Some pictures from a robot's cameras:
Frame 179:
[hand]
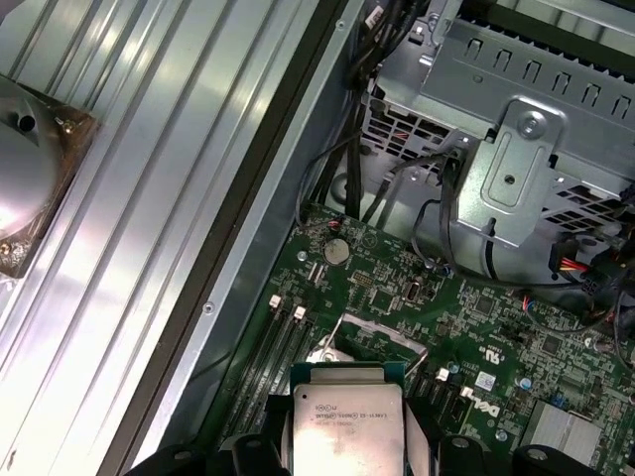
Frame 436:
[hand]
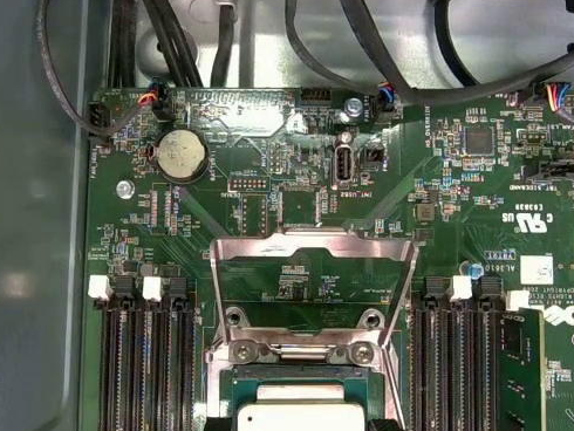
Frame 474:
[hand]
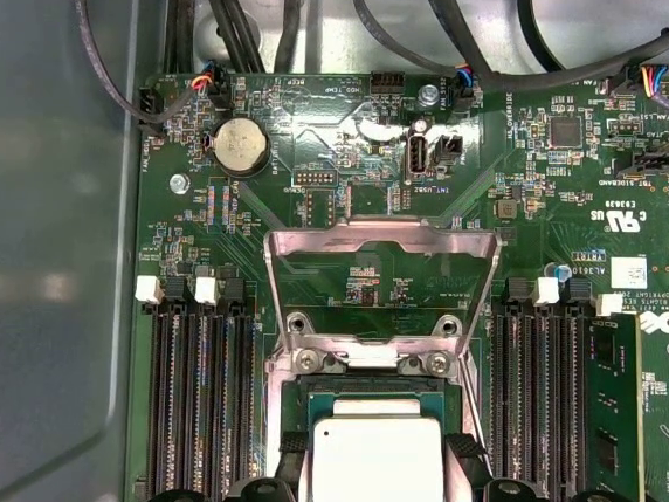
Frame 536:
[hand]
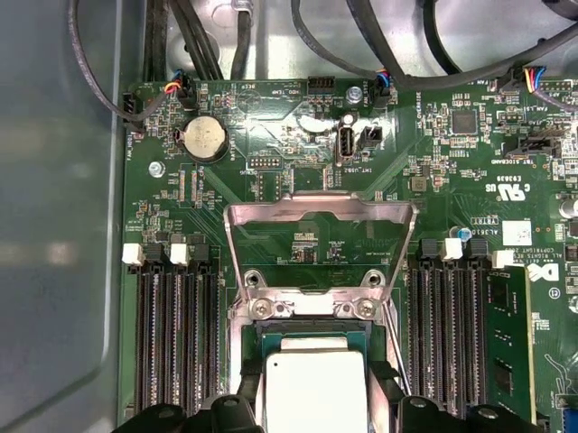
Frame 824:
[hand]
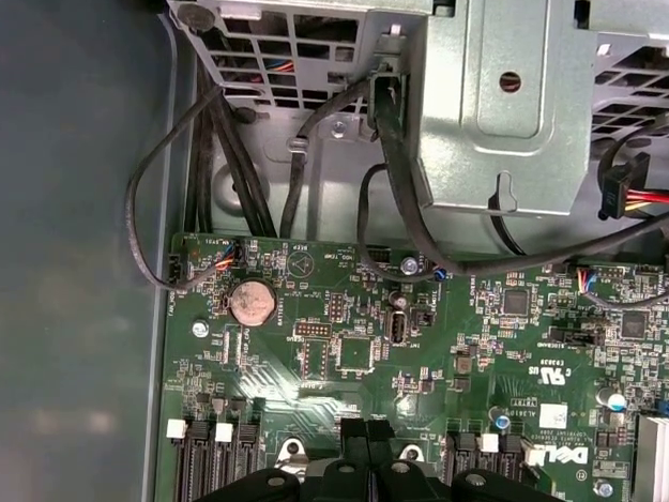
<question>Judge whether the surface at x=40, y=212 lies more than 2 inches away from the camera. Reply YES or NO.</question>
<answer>YES</answer>
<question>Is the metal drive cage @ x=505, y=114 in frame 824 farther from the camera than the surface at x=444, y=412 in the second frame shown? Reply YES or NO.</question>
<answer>NO</answer>
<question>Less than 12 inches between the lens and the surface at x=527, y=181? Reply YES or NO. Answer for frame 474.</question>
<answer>YES</answer>
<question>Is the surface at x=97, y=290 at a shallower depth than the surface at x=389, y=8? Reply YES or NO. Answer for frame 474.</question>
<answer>YES</answer>
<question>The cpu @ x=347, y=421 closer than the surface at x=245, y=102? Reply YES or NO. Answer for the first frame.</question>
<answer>YES</answer>
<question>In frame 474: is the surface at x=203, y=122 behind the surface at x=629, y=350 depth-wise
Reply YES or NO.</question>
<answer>YES</answer>
